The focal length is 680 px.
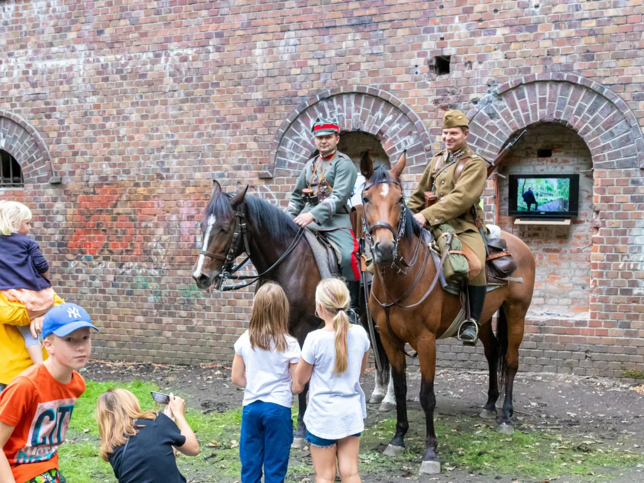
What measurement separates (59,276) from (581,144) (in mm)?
7197

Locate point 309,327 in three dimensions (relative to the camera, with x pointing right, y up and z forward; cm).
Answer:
(-11, -72, 571)

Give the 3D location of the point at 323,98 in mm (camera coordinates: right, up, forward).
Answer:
(12, 1774, 8488)

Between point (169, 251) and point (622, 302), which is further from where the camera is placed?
point (169, 251)

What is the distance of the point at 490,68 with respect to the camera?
26.0ft

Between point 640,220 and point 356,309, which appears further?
point 640,220

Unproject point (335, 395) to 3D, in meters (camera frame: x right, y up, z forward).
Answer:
(0.08, -0.89, 3.95)

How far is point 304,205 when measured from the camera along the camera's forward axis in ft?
21.1

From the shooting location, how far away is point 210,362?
30.0 feet

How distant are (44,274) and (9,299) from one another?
15.8 inches

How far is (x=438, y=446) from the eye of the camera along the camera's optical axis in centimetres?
569

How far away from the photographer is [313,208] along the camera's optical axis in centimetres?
600

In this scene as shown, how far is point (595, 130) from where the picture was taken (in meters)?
7.62

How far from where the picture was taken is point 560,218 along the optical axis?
8.16 meters

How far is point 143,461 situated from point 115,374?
6.46 metres

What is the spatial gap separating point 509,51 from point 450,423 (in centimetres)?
422

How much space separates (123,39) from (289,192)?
319cm

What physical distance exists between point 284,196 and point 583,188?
3.58 m

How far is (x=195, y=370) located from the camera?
897 cm

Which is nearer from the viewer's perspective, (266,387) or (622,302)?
(266,387)

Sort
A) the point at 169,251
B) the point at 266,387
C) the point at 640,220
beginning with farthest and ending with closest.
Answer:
the point at 169,251
the point at 640,220
the point at 266,387

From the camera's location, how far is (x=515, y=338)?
6.51 m

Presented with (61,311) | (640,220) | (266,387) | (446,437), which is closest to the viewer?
(61,311)
